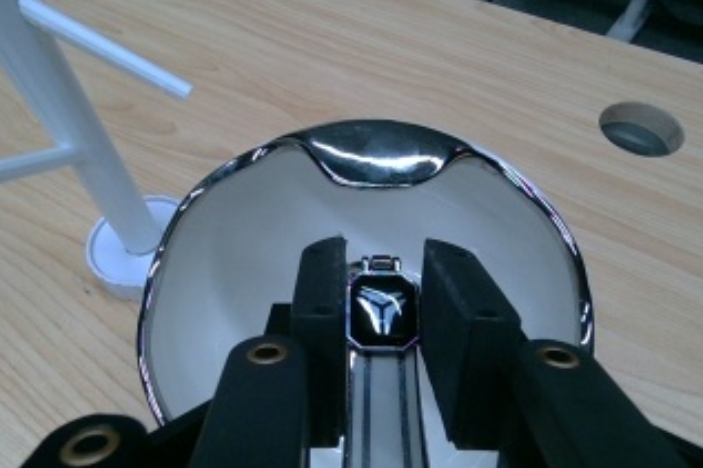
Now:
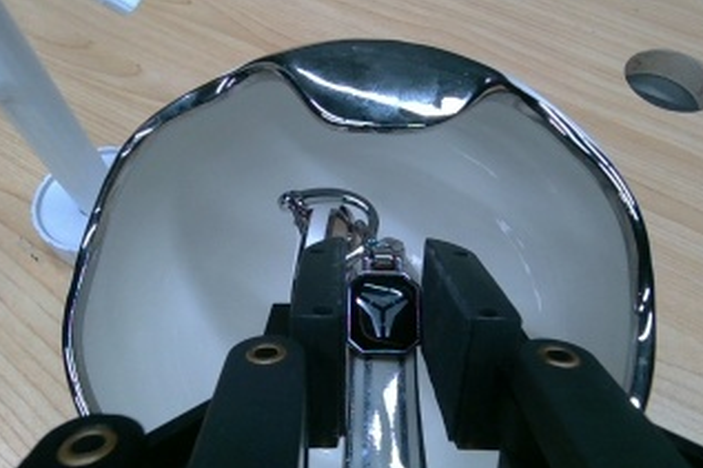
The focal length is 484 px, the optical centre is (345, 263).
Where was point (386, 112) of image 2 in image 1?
[381, 175]
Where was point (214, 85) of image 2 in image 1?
[250, 154]
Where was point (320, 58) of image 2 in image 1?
[331, 136]
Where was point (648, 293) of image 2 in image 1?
[587, 309]
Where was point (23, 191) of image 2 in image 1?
[76, 235]
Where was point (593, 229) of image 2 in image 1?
[546, 260]
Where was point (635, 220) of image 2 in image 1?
[575, 256]
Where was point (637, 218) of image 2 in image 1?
[576, 254]
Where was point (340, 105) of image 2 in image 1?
[346, 171]
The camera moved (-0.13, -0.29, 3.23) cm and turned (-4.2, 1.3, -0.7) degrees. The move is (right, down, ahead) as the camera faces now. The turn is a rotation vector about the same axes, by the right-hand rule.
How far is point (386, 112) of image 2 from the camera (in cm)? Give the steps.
Match in image 1: (381, 175)
Lens distortion: small
With the camera's turn undone = (381, 175) rotated by (4.2, -1.3, 0.7) degrees = (372, 138)
Shift in y = 138 - 112 = 26 px
Pixels from centre = 138 - 263 = -125 px
Depth = (focal length * move down - pixels from centre * move ahead) / shift = (484 * (-0.29) - (-125) * 3.23) / 26 = (-140.36 - (-403.75)) / 26 = 263.39 / 26 = 10.1 cm
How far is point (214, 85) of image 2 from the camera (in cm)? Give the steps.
Match in image 1: (250, 154)
Lens distortion: small
With the camera's turn undone = (250, 154) rotated by (4.2, -1.3, 0.7) degrees = (238, 114)
Shift in y = 114 - 85 = 29 px
Pixels from centre = 114 - 263 = -149 px
Depth = (focal length * move down - pixels from centre * move ahead) / shift = (484 * (-0.29) - (-149) * 3.23) / 29 = (-140.36 - (-481.27)) / 29 = 340.91 / 29 = 11.8 cm
